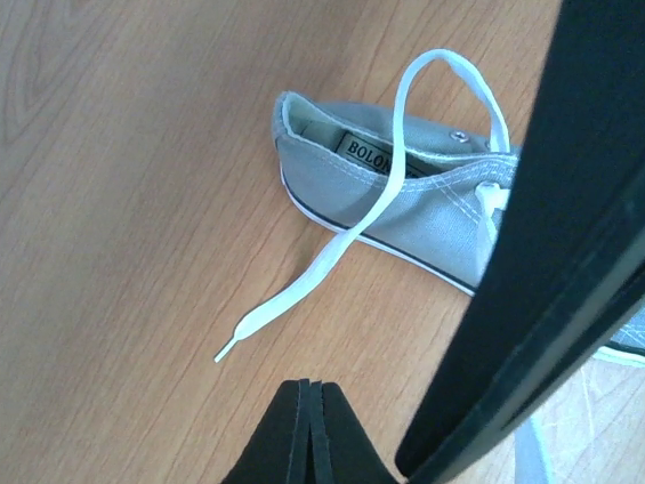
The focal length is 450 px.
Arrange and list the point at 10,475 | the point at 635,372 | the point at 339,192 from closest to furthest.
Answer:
the point at 339,192 < the point at 635,372 < the point at 10,475

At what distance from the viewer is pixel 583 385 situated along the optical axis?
0.240 metres

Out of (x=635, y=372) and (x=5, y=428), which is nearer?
(x=635, y=372)

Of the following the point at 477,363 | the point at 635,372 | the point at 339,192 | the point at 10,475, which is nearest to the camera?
the point at 477,363

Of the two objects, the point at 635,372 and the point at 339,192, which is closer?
the point at 339,192

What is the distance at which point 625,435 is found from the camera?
237 mm

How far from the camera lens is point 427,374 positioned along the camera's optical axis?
0.807ft

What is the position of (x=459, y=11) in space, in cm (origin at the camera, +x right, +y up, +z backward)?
(7.8, 13.1, -25.6)

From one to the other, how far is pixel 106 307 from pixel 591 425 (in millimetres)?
279

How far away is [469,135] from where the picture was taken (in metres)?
0.213

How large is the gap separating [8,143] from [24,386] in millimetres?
151

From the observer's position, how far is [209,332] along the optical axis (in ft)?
0.839

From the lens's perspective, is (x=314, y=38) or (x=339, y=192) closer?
(x=339, y=192)

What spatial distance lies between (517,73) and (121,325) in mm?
270

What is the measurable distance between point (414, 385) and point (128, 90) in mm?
241

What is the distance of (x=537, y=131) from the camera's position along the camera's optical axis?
0.044m

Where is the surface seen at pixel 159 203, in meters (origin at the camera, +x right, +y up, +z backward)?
(-0.097, 0.023, -0.262)

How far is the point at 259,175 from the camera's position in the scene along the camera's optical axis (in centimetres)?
25.9

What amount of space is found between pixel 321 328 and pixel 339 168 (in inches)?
3.92

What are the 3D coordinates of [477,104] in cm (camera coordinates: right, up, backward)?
(8.7, 7.7, -25.3)

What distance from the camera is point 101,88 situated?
0.268 meters

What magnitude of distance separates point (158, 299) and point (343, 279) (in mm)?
109

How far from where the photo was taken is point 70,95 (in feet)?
0.884
